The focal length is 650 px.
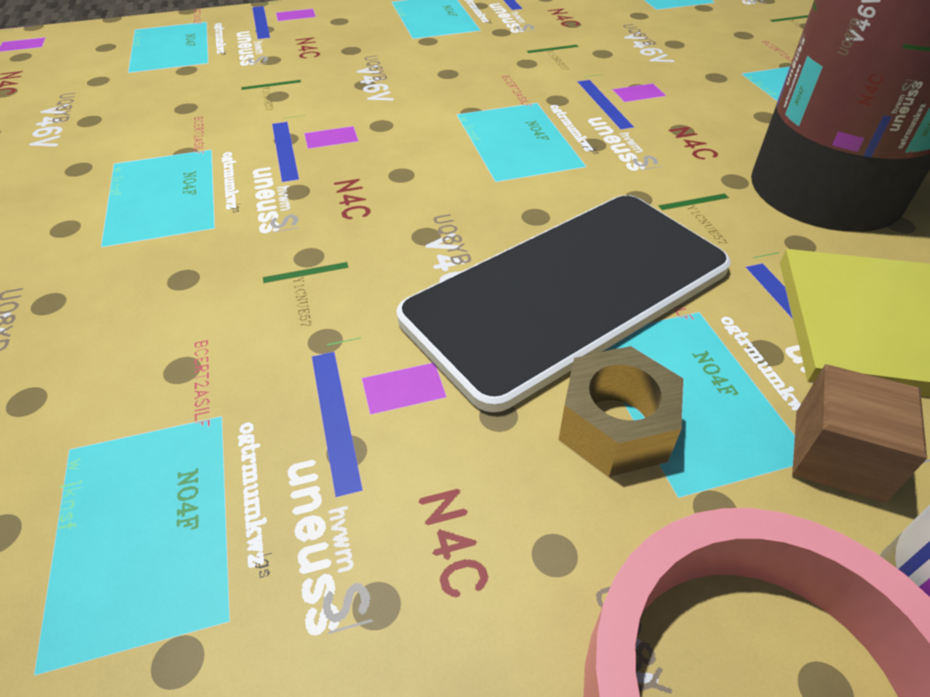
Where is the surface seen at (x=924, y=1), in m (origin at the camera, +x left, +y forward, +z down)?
(-0.173, 0.243, -0.130)

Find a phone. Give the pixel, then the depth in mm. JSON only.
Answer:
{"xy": [558, 299], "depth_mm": 271}

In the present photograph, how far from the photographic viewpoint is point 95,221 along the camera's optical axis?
0.325m

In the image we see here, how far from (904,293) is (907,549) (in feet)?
0.449

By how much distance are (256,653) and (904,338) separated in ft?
0.851

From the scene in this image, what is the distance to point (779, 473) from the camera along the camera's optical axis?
22.3 cm

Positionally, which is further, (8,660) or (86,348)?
(86,348)

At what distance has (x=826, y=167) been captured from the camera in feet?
0.980

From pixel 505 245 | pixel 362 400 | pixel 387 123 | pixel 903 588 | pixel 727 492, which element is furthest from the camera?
pixel 387 123

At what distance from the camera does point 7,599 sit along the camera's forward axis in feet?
0.637

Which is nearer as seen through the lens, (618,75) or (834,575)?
(834,575)

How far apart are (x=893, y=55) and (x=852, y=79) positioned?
1.6 centimetres

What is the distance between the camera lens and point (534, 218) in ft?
1.064

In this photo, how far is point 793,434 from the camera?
0.234 m

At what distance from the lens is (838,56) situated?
0.273 metres

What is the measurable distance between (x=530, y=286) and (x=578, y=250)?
3.4 centimetres

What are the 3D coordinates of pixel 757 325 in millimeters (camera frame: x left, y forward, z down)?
(-123, 272, -10)

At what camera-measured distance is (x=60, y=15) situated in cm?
276.4
